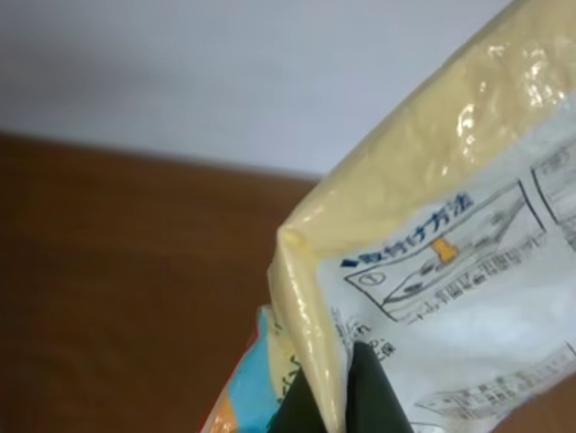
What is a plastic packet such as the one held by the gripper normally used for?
It is normally used to hold and protect a product.

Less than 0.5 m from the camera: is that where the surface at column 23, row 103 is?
no

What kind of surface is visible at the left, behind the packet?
A plain brown surface

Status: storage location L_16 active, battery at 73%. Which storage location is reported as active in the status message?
L_16

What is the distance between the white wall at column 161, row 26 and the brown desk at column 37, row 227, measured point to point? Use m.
0.288 m

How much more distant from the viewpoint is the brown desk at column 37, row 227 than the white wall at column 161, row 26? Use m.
0.086 m

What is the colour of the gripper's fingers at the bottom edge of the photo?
The gripper's fingers are black.

